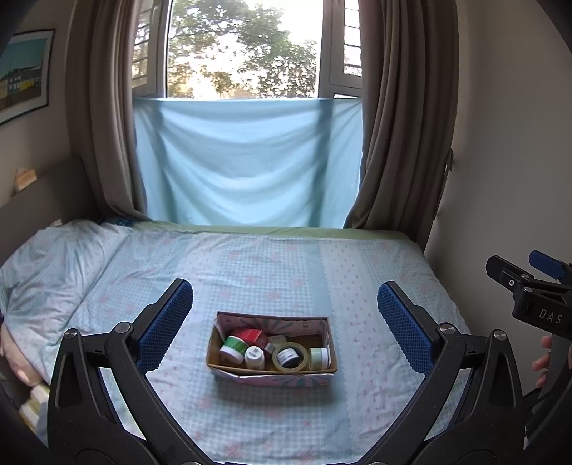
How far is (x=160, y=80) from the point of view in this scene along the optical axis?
88.9cm

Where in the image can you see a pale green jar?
[319,358]

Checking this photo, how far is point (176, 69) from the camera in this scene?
35.32 inches

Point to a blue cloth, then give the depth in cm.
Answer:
(247, 161), 113.8 cm

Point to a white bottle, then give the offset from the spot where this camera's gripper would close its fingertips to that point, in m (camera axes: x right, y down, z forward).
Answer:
[255,357], offset (-0.074, 0.294, 0.315)

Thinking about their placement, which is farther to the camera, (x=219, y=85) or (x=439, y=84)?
(x=219, y=85)

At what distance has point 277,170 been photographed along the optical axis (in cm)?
116.5

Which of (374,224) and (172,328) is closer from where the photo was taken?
(172,328)

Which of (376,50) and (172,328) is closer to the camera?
(172,328)

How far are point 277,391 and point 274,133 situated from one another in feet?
3.565

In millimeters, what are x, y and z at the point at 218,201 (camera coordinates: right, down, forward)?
(-397, -102, 1251)

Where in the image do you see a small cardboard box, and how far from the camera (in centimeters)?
(324,327), 57.3 centimeters

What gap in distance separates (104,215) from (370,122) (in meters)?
1.530

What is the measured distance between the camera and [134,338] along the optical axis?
6.1 centimetres

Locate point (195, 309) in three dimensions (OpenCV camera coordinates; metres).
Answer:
(-0.309, 0.308, 0.654)

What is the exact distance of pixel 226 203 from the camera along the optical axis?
1256mm

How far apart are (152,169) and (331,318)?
1.256 meters

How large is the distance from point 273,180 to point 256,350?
90.2 centimetres

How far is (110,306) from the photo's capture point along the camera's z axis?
1.926 ft

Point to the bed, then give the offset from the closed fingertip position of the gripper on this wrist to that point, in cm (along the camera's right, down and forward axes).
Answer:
(272, 265), offset (-5.6, 14.9, 73.3)

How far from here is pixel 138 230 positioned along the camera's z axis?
98.9 cm

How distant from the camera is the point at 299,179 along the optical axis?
1193 millimetres

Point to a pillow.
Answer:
[54, 272]
